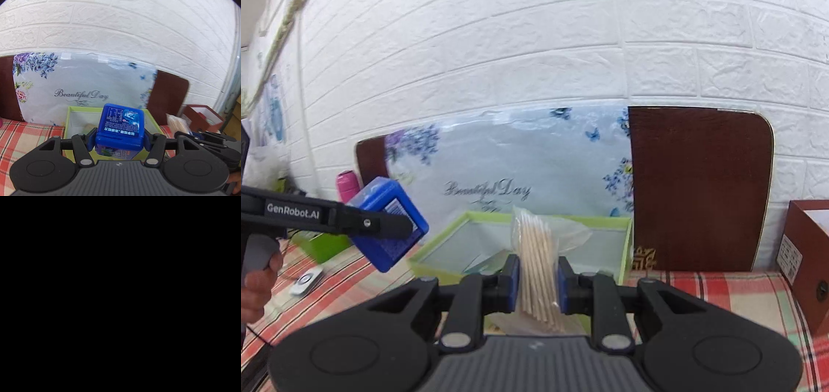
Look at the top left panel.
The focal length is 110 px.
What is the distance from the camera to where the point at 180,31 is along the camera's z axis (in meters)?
0.32

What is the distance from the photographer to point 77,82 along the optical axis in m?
0.31

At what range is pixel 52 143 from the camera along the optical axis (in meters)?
0.08

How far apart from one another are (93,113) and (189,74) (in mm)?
451

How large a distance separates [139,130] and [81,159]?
0.07 metres

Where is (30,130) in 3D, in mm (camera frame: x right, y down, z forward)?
(-315, 100, 298)

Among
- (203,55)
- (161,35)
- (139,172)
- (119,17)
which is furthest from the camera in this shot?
(203,55)

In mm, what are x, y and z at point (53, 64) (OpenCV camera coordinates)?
(-183, -105, 265)

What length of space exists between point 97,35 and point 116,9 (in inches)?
4.00

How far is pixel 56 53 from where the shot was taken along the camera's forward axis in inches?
10.18

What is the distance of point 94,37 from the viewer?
28.0 cm

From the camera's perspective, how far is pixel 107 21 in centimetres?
26.3

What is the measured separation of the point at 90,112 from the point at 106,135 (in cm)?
26.0

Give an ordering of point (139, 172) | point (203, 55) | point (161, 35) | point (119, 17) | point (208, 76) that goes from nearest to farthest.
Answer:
point (139, 172) → point (119, 17) → point (161, 35) → point (203, 55) → point (208, 76)

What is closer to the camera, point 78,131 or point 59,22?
point 59,22

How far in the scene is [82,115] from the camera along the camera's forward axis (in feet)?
1.17

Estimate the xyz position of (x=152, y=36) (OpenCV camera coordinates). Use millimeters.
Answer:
(110, -217, 315)

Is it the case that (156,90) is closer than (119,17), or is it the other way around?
(119,17)

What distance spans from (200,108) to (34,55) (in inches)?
33.74

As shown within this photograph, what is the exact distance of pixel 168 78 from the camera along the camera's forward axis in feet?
1.28

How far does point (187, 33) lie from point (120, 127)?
1.519 ft

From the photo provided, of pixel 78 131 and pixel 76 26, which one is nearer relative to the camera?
pixel 76 26

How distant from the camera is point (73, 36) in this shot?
0.857ft
